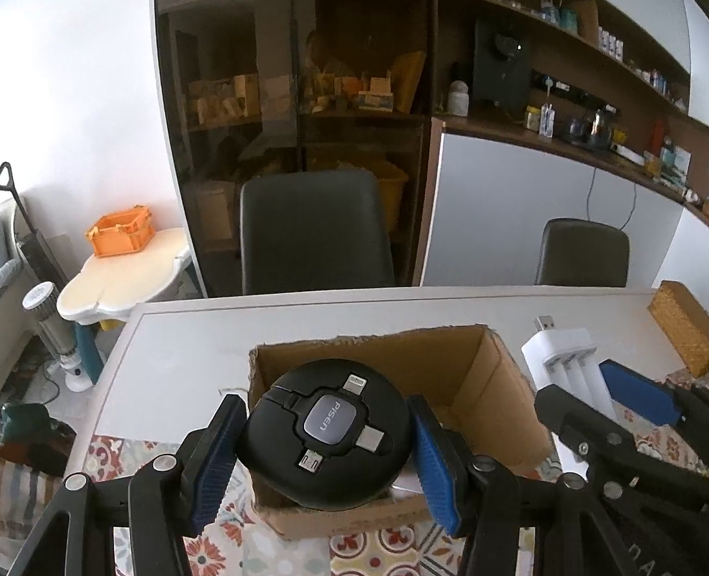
(1) The charger at (565, 364) — depth (mm)?
Solution: 130
(2) What's the distance to the open cardboard box at (497, 382) from the camera position (mm)?
Solution: 291
(3) Distance between the charger at (565, 364) and the open cardboard box at (497, 382) please
[mm]
Solution: 175
(4) How far into the scene is pixel (520, 219), counting from the camera (mm)?
Solution: 1024
(5) I want to know how far pixel (75, 447) is from the camera. [mm]
Solution: 286
(6) Estimate how far from the lens pixel (193, 399) is. [mm]
Solution: 387
